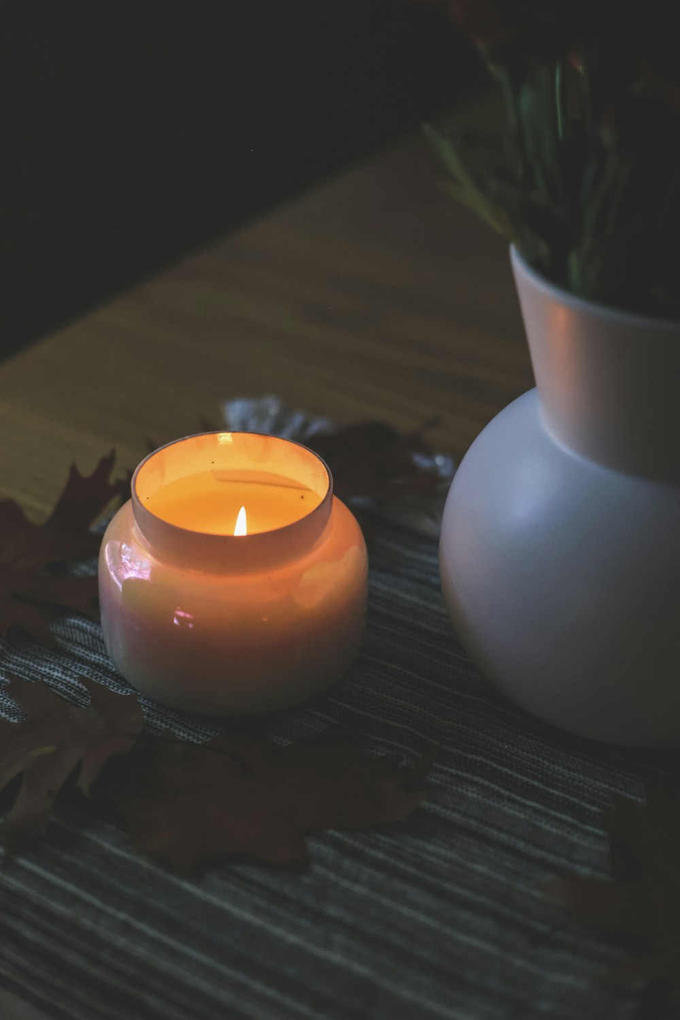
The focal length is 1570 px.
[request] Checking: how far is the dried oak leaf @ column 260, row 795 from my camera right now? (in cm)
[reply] 56.6
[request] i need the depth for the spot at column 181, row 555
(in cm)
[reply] 57.5
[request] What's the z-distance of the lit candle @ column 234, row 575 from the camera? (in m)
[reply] 0.576
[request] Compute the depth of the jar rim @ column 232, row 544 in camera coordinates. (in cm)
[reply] 56.8
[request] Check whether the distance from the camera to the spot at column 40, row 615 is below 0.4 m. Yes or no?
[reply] No
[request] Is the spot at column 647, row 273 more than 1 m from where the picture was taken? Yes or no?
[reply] No
